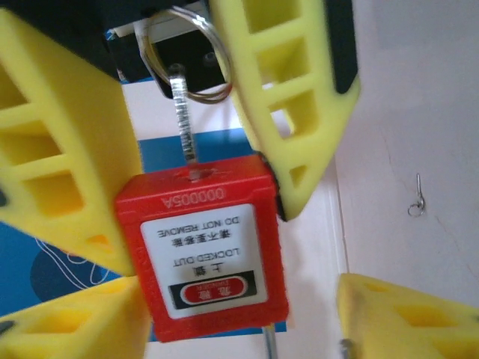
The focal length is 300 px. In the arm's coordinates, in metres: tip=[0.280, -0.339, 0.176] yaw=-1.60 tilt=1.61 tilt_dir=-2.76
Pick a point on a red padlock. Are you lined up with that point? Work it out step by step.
Red padlock: at (202, 250)
Going straight down, the gripper lands: right of the picture
Gap right in the picture ≈ -0.029 m
Gap up in the picture ≈ 0.001 m
Picture right, in the arm's axes = (cos(yaw), sin(yaw)) = (cos(-1.60), sin(-1.60)) = (-0.029, -1.000)
Picture up, in the arm's axes = (-sin(yaw), cos(yaw)) = (1.000, -0.029)
Move = gap right × picture right + gap up × picture up = -0.029 × (-0.029, -1.000) + 0.001 × (1.000, -0.029) = (0.002, 0.029) m
Goal = tip + move = (0.280, -0.339) + (0.002, 0.029) = (0.282, -0.310) m
Distance to move = √(0.002² + 0.029²) = 0.029 m
Lined up (within 0.02 m)? 0.029 ≥ 0.02, so no
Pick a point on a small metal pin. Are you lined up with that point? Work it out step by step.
Small metal pin: at (420, 201)
Going straight down, the gripper lands: right of the picture
Gap right in the picture ≈ 0.147 m, after correcting for the viewing angle (in raw pixels, the point is left of the landing spot)
Gap up in the picture ≈ -0.129 m
Picture right, in the arm's axes = (cos(yaw), sin(yaw)) = (cos(-1.60), sin(-1.60)) = (-0.029, -1.000)
Picture up, in the arm's axes = (-sin(yaw), cos(yaw)) = (1.000, -0.029)
Move = gap right × picture right + gap up × picture up = 0.147 × (-0.029, -1.000) + (-0.129) × (1.000, -0.029) = (-0.133, -0.143) m
Goal = tip + move = (0.280, -0.339) + (-0.133, -0.143) = (0.147, -0.482) m
Distance to move = √((-0.133)² + (-0.143)²) = 0.195 m
Lined up (within 0.02 m)? 0.195 ≥ 0.02, so no
